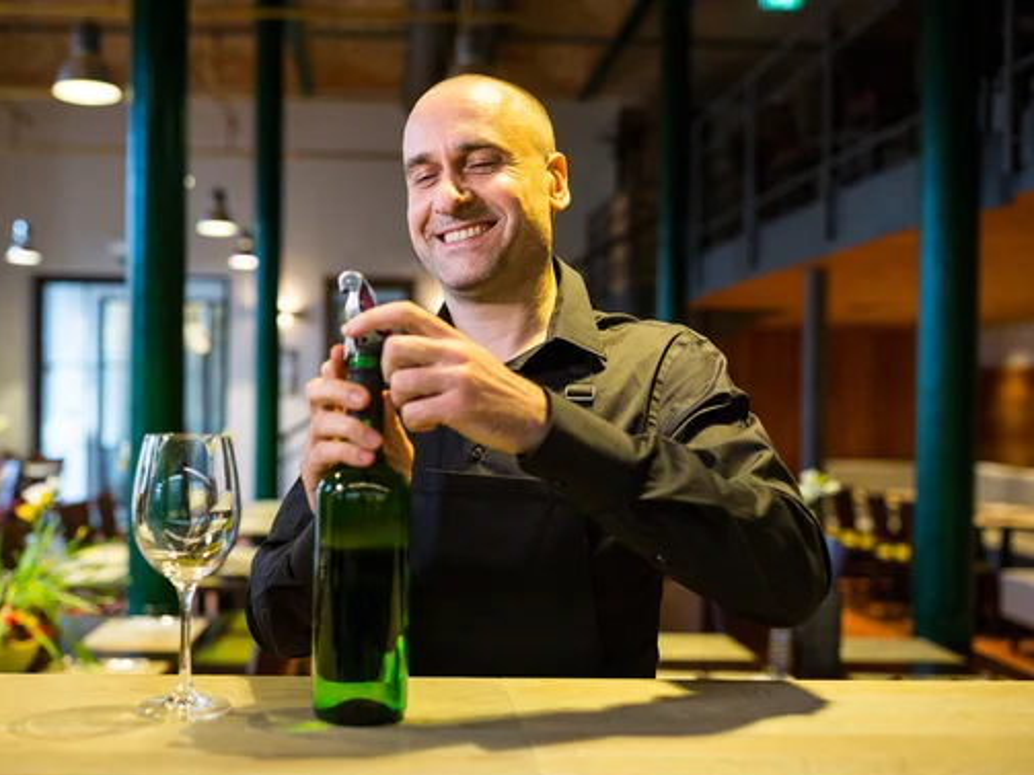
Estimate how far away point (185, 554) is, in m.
1.07
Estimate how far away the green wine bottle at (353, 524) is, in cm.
96.0
